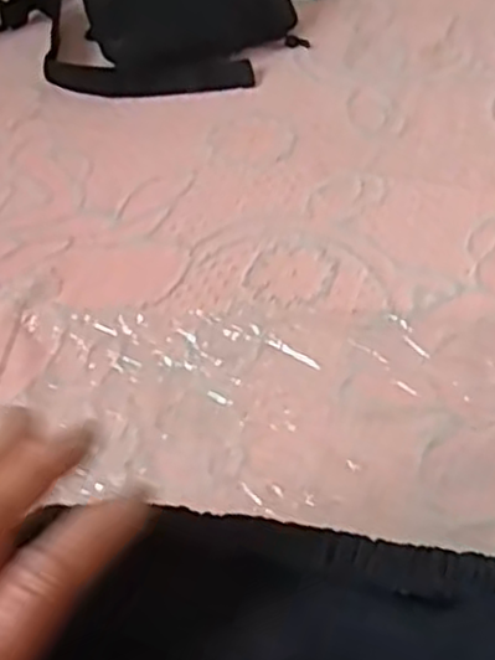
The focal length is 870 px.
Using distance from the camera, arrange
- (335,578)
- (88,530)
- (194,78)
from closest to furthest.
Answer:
(88,530) < (335,578) < (194,78)

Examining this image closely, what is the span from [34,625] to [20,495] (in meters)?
0.040

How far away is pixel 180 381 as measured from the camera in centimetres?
50.1

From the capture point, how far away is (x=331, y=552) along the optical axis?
0.320 metres

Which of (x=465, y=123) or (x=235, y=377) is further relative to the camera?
(x=465, y=123)

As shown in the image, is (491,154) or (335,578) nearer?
(335,578)

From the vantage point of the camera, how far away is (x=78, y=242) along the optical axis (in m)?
0.579

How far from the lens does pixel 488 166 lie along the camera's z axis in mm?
615

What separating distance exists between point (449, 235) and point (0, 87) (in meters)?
0.371

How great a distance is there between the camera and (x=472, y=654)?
0.288 m

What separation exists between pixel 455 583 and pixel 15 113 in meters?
0.509

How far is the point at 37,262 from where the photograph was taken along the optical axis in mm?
567

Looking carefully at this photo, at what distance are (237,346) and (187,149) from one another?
0.194 metres

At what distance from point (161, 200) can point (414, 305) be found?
0.632 ft

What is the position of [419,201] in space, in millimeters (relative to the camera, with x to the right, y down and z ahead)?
(119, -89, 594)

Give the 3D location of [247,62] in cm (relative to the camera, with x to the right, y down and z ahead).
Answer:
(0.0, -21.6, 70.0)

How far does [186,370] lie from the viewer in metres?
0.505

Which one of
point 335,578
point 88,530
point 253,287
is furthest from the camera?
point 253,287

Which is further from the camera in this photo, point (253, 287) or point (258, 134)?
point (258, 134)

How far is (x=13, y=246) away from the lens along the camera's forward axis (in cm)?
58.0

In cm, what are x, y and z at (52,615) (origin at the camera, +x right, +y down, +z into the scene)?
(-5.7, 8.5, 26.7)

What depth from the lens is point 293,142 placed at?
643 millimetres

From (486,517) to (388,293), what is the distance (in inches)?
6.31
